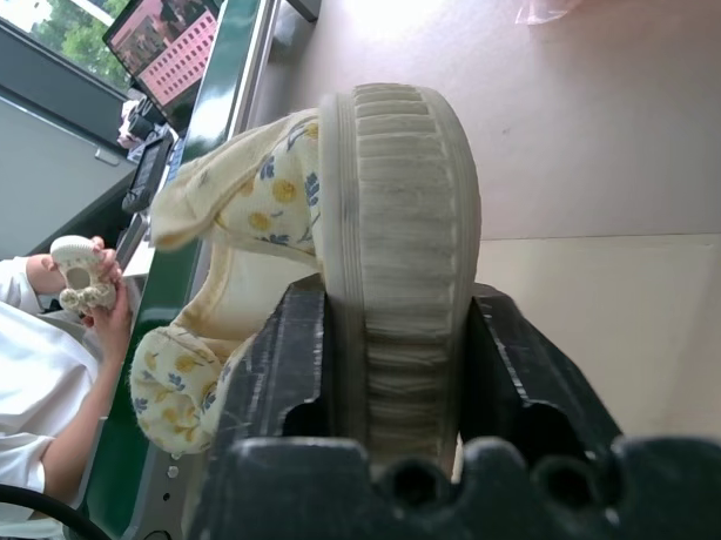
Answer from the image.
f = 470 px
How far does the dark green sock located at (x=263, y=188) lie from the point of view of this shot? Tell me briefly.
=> This photo doesn't show any dark green sock.
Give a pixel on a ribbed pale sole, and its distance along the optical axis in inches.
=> (x=401, y=225), 3.0 inches
